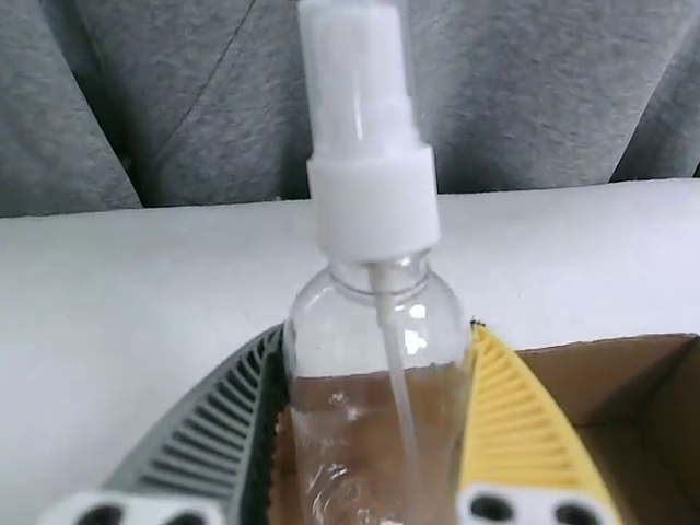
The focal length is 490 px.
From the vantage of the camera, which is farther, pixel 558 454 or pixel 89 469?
pixel 89 469

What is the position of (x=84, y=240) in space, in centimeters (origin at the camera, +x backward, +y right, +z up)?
(-31.4, -16.9, 1.5)

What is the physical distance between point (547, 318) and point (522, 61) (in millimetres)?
145

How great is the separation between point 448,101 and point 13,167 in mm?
271

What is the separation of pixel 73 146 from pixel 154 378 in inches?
6.13

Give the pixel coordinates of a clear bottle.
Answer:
(371,406)

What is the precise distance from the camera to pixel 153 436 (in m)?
0.090

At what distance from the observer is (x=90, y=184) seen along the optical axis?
0.315 m

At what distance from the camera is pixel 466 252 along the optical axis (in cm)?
30.6

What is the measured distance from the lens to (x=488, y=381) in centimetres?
10.9

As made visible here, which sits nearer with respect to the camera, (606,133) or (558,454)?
(558,454)

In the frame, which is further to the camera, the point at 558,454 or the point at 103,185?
the point at 103,185

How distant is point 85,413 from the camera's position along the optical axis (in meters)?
0.218

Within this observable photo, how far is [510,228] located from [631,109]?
10.1 cm

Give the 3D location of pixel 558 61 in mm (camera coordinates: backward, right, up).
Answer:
(-282, 117, 115)

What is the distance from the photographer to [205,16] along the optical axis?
25.2 centimetres

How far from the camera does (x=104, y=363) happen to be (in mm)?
239

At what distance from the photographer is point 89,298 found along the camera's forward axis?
0.902 ft
